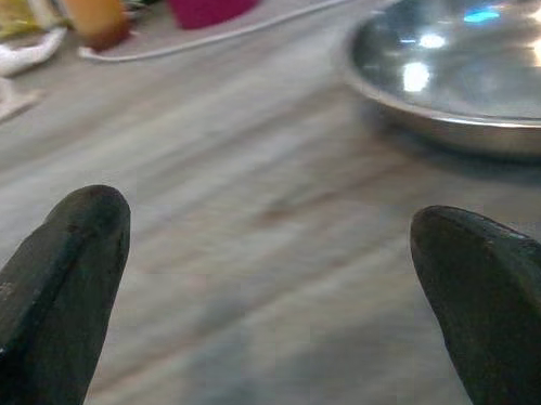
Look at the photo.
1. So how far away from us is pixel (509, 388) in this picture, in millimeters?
That's 71 millimeters.
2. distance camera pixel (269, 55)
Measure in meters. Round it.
I'd say 0.30 meters.
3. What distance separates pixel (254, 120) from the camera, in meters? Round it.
Pixel (254, 120) sits about 0.23 meters away.
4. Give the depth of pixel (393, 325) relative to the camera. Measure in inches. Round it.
About 5 inches from the camera.
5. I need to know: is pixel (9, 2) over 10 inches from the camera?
yes
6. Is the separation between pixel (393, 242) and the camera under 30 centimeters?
yes
